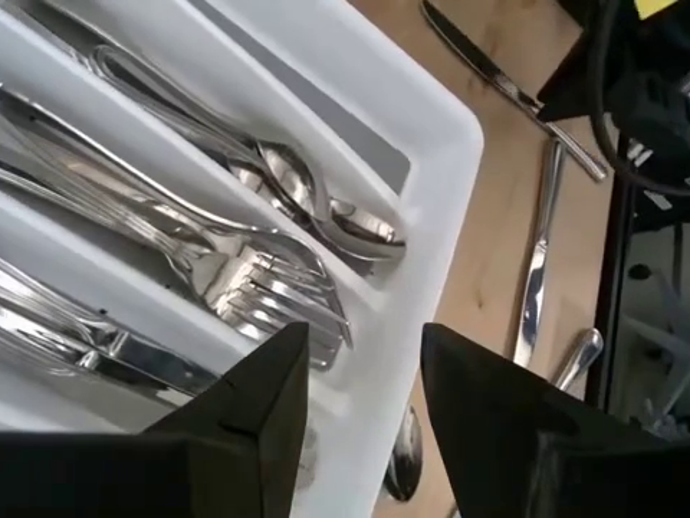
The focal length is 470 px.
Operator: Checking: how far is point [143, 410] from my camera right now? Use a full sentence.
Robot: The camera sees point [143, 410] at a depth of 187 mm.
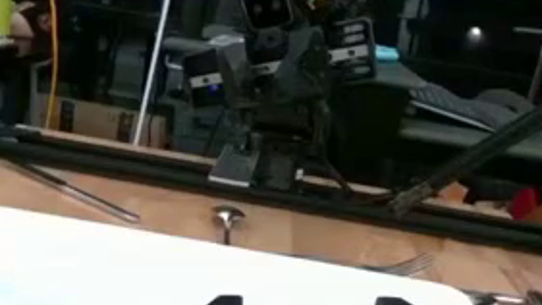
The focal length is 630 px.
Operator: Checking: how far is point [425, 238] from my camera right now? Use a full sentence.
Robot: The camera sees point [425, 238] at a depth of 742 mm.
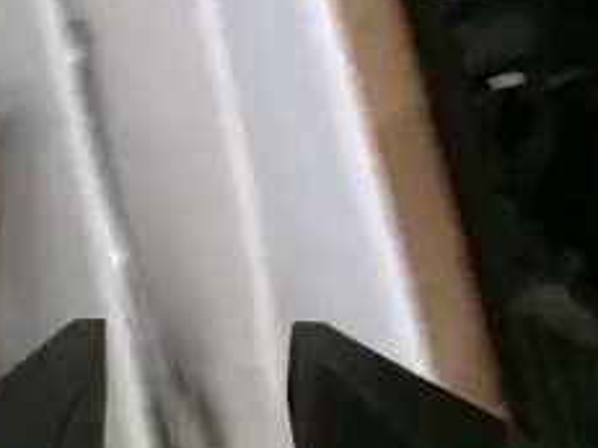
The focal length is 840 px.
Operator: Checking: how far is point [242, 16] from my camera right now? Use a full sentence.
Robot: The camera sees point [242, 16] at a depth of 241 mm.
